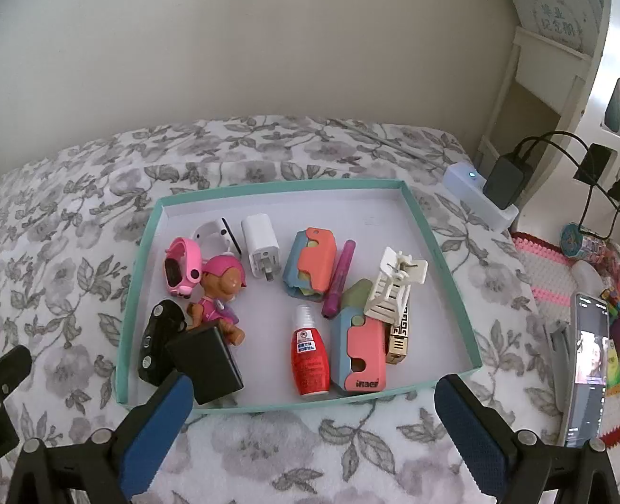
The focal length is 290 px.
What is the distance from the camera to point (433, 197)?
14.46 inches

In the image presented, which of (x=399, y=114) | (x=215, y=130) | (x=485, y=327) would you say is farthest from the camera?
(x=399, y=114)

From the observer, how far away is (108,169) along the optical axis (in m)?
0.420

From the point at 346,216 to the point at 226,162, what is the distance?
20.1cm

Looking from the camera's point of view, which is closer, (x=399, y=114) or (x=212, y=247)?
(x=212, y=247)

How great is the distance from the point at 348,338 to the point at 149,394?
176 mm

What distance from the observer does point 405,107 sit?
1.686 feet

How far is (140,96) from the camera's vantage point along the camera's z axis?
48.3 centimetres

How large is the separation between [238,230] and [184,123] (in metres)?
0.351

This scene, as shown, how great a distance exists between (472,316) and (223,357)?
0.775 feet

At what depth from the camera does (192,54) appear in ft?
1.431

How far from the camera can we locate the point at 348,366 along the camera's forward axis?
0.204 metres

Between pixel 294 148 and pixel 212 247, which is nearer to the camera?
pixel 212 247

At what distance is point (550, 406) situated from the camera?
0.189m

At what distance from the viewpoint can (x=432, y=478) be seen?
162mm

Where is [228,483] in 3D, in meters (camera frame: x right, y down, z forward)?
(-0.062, 0.169, 0.160)

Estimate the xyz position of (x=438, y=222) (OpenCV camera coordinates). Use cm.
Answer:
(15.9, -4.0, 33.8)

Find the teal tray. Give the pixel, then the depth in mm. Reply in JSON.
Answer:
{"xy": [449, 282], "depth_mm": 252}
